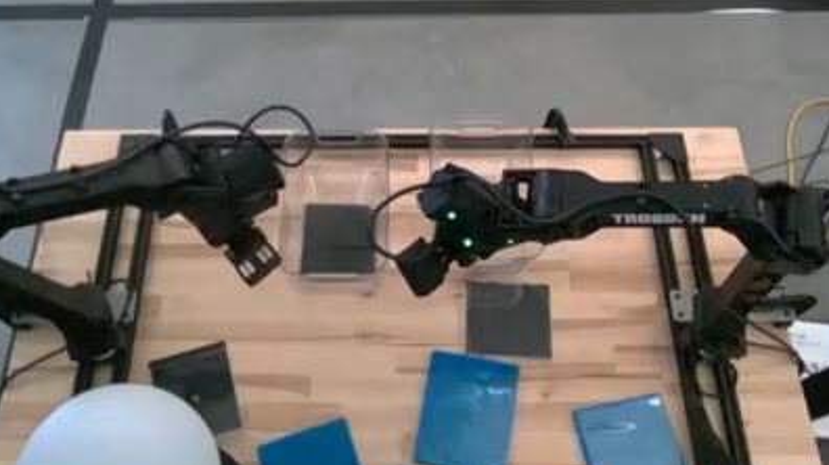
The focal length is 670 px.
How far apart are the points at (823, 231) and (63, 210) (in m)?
0.777
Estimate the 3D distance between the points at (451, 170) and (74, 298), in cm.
52.8
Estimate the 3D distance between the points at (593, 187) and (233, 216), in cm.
43.8
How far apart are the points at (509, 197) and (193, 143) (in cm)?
36.7
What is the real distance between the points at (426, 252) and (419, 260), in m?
0.015
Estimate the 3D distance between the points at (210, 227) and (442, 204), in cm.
29.8
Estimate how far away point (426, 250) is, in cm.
82.0
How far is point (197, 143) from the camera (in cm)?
77.6
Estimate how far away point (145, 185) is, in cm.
70.2
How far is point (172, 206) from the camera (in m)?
0.736
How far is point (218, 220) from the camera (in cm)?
82.6
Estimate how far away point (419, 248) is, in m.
0.818
